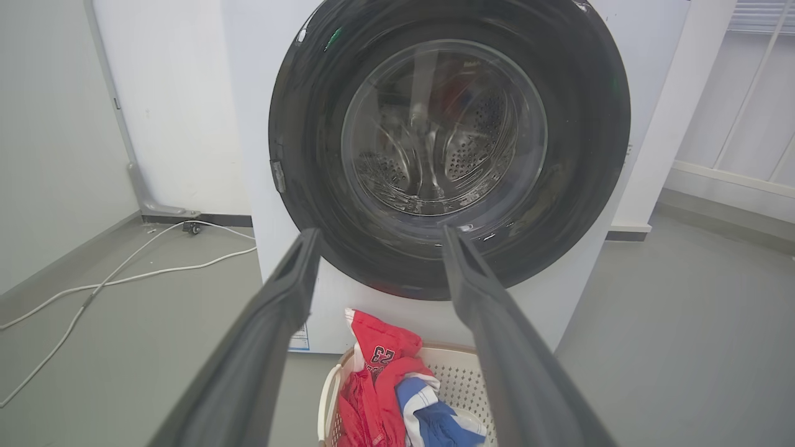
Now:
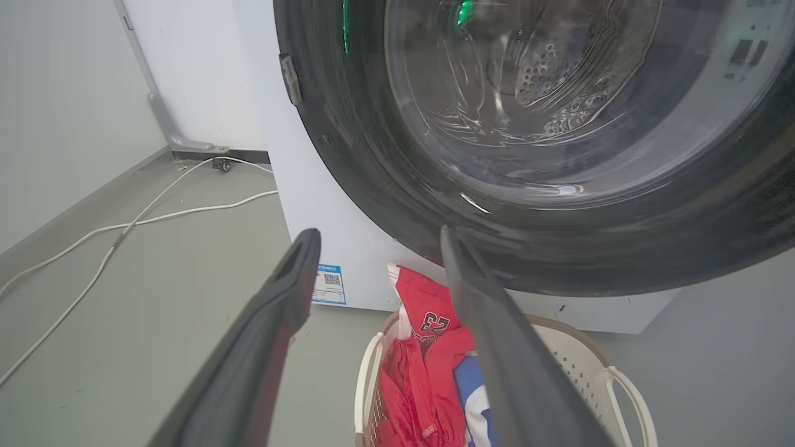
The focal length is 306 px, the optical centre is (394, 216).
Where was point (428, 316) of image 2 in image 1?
[377, 350]
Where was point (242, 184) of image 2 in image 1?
[211, 245]
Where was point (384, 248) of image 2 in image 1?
[342, 295]
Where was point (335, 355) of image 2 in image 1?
[299, 396]
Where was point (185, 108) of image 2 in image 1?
[161, 176]
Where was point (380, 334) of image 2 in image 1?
[338, 365]
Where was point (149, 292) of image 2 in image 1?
[120, 348]
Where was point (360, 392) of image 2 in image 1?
[322, 407]
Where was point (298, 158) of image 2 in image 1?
[276, 227]
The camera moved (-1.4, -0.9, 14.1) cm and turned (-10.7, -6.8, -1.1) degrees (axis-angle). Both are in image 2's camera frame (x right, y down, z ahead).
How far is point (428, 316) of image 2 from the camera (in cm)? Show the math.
Match in image 1: (377, 350)
Lens distortion: small
Without the rotation = (377, 350) rotated by (10.7, 6.8, 1.1) degrees = (412, 286)
Shift in y = 286 - 316 = -30 px
Pixels from centre = 286 - 216 = 70 px
Depth = (focal length · move down - pixels from centre · move ahead) / shift = (306 · (-0.9) - 70 · 14.1) / (-30) = (-275.4 - 987) / (-30) = -1262.4 / (-30) = 42.1 cm
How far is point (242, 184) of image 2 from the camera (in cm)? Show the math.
Match in image 1: (211, 245)
Lens distortion: small
Without the rotation = (211, 245) rotated by (10.7, 6.8, 1.1) degrees = (257, 185)
Shift in x = 257 - 242 = 15 px
Pixels from centre = 257 - 394 = -137 px
Depth = (focal length · move right - pixels from centre · move ahead) / shift = (306 · (-1.4) - (-137) · 14.1) / 15 = (-428.4 - (-1931.7)) / 15 = 1503.3 / 15 = 100.2 cm
